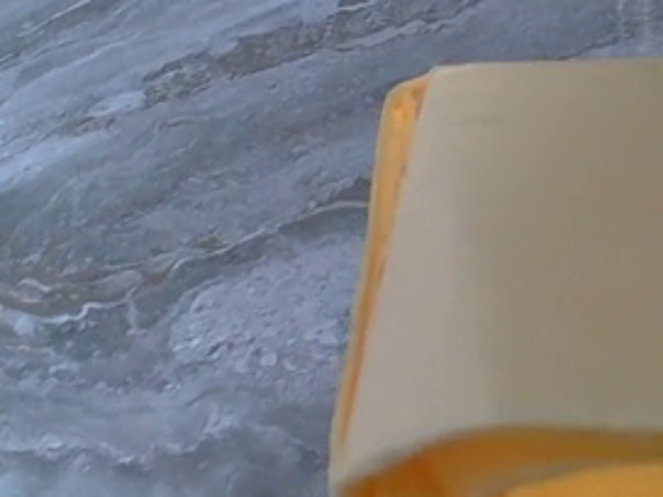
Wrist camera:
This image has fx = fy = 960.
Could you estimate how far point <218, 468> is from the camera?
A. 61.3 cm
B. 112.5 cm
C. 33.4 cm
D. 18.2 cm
D.
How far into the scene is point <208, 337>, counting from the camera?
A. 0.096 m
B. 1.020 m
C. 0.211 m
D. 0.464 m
C.
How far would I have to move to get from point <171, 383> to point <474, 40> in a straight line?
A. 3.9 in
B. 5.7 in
B.
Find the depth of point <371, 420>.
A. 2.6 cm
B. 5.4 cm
B.
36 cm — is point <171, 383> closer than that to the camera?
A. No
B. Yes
B.
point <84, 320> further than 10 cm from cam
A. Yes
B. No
A.
